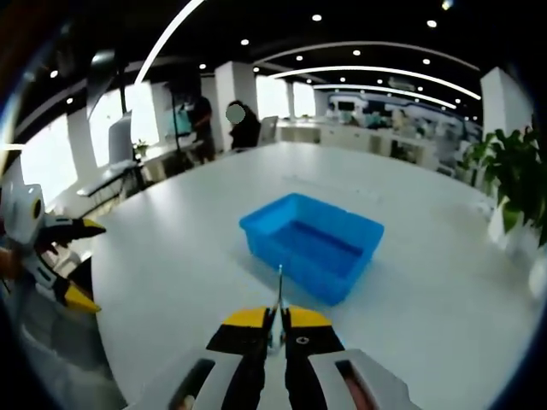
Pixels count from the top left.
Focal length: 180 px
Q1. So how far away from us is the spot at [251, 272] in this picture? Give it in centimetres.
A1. Somewhere near 24.2 cm.

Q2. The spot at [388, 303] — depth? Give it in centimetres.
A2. The camera is 17.4 cm from the spot at [388, 303].

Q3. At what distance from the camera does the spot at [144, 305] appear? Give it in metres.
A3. Around 0.184 m.

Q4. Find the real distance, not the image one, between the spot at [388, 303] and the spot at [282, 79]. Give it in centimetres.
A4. Just about 582.5 cm.

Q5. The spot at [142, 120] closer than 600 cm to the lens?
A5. Yes

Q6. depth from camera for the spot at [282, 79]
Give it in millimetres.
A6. Somewhere near 4205 mm.

